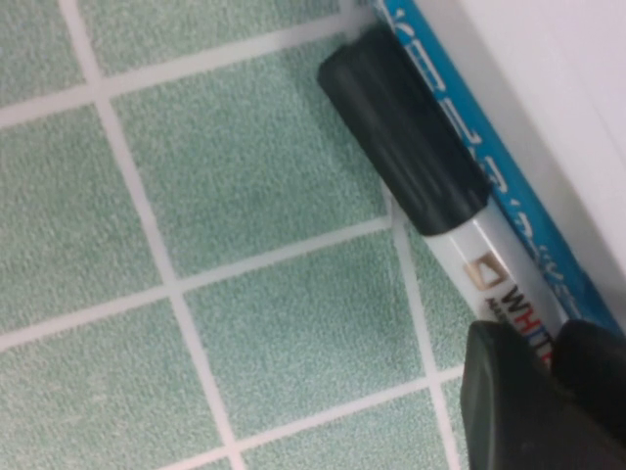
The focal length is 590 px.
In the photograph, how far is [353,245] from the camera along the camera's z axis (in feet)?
0.408

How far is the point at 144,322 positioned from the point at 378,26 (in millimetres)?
73

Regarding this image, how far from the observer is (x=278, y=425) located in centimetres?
13.2

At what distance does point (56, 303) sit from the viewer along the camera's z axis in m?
0.117

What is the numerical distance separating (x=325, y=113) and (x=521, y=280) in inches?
2.00

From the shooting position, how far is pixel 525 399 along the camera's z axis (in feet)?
0.269

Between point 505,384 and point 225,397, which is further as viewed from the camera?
point 225,397

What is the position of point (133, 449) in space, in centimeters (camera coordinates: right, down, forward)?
(-3.9, 4.5, 12.8)

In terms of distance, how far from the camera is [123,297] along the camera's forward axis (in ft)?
0.390

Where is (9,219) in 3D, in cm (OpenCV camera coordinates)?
(-5.7, -0.4, 11.2)

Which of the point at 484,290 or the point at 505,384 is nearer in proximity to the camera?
the point at 505,384

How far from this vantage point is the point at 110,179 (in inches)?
4.44

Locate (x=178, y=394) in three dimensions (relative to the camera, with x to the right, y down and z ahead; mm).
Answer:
(-29, 32, 126)

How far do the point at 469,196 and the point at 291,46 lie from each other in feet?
0.144

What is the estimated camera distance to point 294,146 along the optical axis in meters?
0.117

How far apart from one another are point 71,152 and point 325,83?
48 mm

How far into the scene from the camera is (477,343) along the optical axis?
4.23 inches

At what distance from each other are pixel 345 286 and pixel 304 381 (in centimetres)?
2.3

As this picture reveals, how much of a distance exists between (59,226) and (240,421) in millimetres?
55

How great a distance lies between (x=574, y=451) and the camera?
0.224 ft
